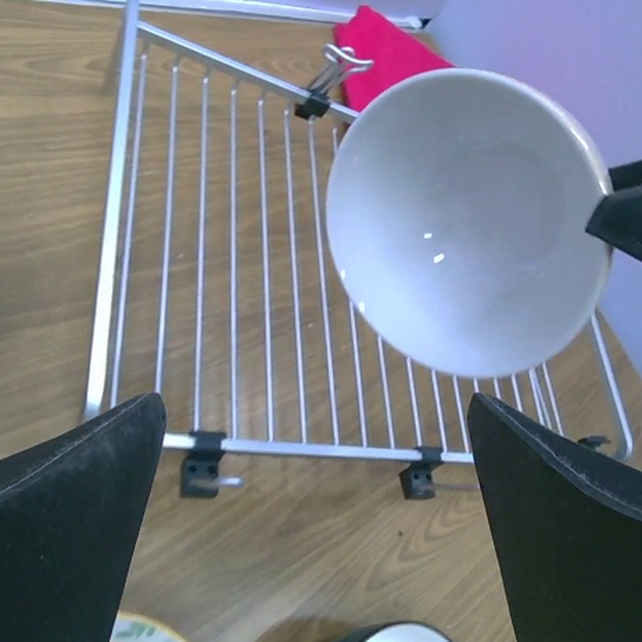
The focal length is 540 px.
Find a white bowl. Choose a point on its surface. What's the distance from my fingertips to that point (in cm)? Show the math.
Where the fingertips would meet: pixel (314, 408), depth ~ 14.9 cm
White bowl: pixel (467, 183), depth ~ 21.3 cm
Forward = object depth - fingertip depth = 21.3 - 14.9 = 6.4 cm
Right of the fingertips ~ 5.8 cm
Down from the fingertips ~ -8.0 cm
Straight-line distance = sqrt(forward**2 + right**2 + down**2) = sqrt(6.4**2 + 5.8**2 + (-8.0)**2) = 11.8 cm
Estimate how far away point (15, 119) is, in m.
0.377
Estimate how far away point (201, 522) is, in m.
0.337
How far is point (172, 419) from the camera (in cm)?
35.2
